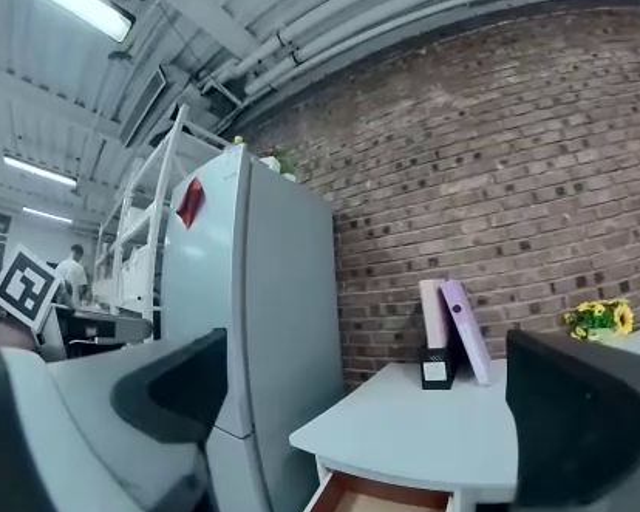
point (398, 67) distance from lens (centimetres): 116
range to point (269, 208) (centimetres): 80
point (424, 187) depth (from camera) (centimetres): 99
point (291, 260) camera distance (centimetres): 87
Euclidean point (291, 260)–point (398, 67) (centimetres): 139
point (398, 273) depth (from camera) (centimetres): 102
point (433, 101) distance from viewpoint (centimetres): 99
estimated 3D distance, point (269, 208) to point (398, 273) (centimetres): 62
